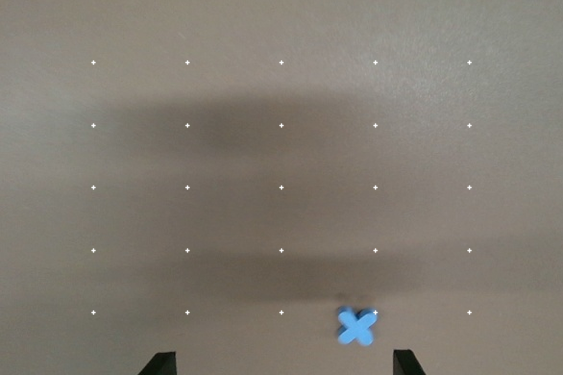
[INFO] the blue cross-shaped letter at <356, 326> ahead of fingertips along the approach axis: 0.076 m.
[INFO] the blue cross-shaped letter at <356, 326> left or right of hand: Right.
